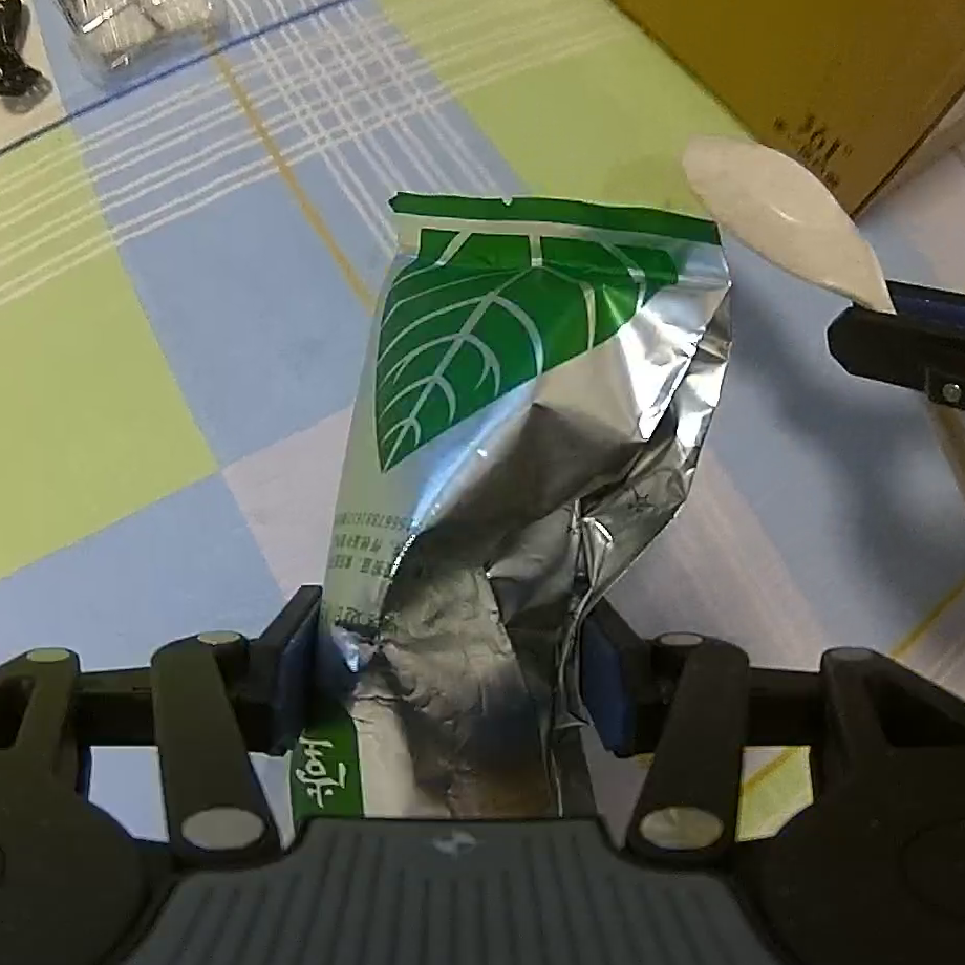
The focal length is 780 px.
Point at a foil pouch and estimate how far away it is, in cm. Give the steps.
Position in the image: (548, 349)
Edge pixels: (340, 490), (646, 545)
Size in pixels = sqrt((646 - 340)^2 + (545 - 490)^2) = 311 px
True size: about 5.3 cm
Distance = focal length * true size / size in pixels = 780 * 5.3 / 311 = 13.3 cm
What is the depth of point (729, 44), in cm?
28.2
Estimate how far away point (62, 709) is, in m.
0.077
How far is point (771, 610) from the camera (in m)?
0.242
